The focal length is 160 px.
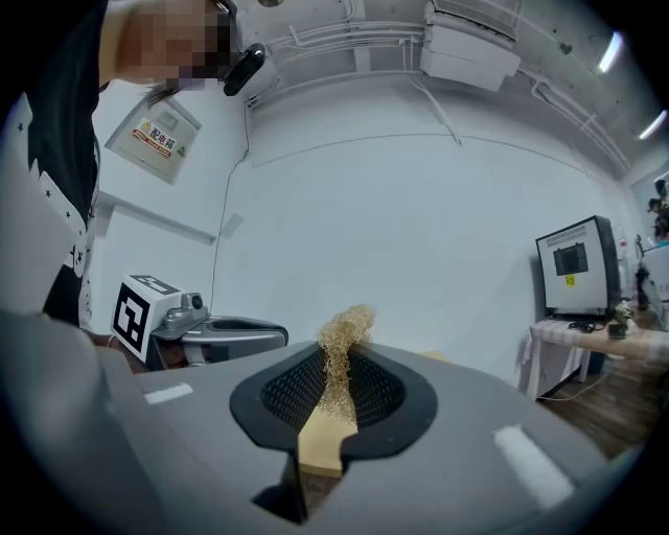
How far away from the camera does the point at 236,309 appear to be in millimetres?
934

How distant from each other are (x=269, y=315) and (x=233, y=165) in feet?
4.08

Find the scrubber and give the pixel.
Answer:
(345, 335)

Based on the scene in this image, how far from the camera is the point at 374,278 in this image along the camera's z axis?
810 millimetres

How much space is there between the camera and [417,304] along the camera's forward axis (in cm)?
74.6

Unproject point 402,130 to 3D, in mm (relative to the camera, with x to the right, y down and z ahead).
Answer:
(506, -993, 919)

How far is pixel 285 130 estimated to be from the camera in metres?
1.13

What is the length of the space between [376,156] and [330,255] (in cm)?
74.6

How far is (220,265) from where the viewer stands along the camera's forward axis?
1011mm

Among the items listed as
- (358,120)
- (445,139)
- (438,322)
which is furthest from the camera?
(358,120)

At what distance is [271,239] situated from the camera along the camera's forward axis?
974 mm

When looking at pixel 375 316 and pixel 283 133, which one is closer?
pixel 375 316

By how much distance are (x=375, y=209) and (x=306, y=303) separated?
2.184 ft

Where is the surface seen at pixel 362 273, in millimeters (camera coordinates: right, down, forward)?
(143, 56, 827)

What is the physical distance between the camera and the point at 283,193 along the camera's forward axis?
1.02 metres

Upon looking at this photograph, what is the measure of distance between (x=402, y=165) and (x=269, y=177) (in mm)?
967

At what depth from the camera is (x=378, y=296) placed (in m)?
0.79

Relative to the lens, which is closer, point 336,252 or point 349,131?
point 336,252
